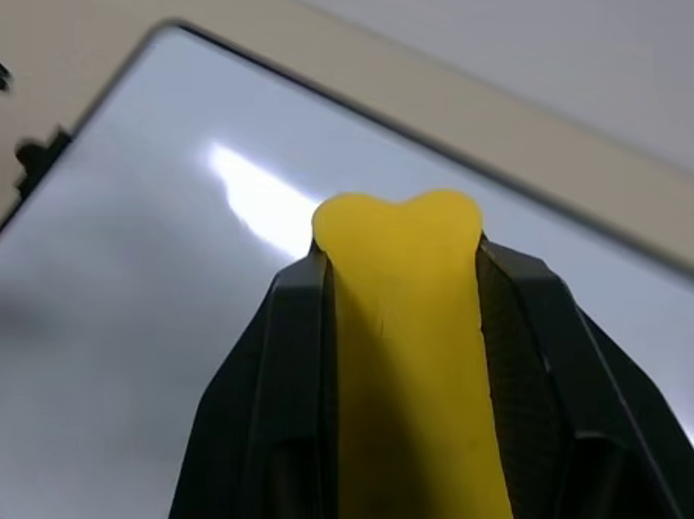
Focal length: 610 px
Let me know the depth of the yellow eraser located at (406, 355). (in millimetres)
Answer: approximately 92 mm
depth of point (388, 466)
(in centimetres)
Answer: approximately 8.7 cm
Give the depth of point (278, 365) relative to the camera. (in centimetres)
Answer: approximately 6.9 cm
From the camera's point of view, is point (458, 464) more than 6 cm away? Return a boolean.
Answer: true
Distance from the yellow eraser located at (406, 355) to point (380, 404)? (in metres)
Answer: approximately 0.008 m
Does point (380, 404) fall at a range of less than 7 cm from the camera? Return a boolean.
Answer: false
